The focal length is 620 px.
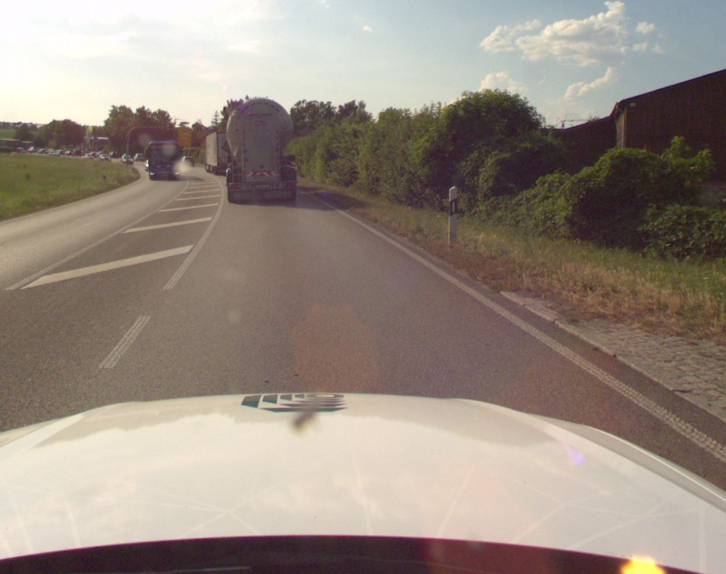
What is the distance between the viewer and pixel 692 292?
23.5 ft

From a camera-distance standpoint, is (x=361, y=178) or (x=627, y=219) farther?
(x=361, y=178)

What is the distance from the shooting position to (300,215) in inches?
674

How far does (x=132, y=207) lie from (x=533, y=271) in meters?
16.3

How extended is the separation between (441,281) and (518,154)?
917cm

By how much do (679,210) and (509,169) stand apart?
19.3ft

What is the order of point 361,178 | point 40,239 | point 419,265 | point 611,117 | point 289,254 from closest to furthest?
point 419,265, point 289,254, point 40,239, point 361,178, point 611,117

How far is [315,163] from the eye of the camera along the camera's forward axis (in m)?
40.8

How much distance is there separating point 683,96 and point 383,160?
22281mm

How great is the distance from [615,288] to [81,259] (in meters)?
7.60

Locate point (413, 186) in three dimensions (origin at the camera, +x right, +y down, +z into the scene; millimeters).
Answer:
(1491, -3102, 19524)

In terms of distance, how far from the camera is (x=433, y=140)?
1804cm

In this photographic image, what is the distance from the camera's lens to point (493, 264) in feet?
28.6

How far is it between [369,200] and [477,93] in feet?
22.6

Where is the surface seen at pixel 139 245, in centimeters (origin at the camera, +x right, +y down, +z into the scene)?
(-411, -72, 1109)

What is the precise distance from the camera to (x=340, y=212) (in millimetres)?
17897

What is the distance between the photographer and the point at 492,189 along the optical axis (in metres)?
15.7

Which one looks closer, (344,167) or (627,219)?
(627,219)

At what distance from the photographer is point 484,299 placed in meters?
7.21

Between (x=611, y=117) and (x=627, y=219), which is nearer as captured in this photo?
(x=627, y=219)

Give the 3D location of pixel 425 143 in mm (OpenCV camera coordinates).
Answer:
(1719, -4020, 17716)

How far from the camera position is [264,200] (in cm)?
2304

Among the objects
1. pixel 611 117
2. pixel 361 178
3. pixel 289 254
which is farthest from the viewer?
pixel 611 117
